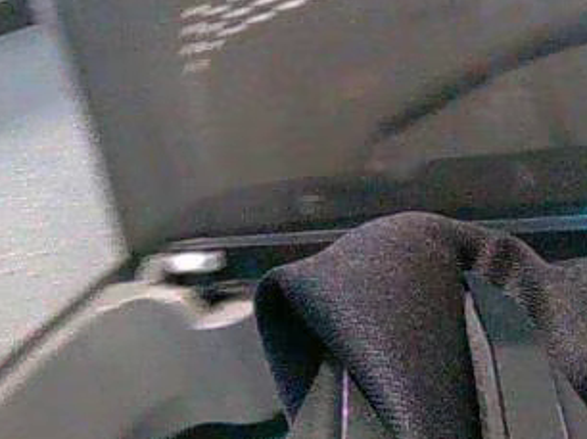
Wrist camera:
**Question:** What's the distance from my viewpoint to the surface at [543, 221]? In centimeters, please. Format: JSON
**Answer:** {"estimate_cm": 35}

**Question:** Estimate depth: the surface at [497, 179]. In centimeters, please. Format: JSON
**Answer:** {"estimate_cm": 37}

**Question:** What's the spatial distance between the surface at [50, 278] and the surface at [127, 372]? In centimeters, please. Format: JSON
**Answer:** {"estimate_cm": 21}

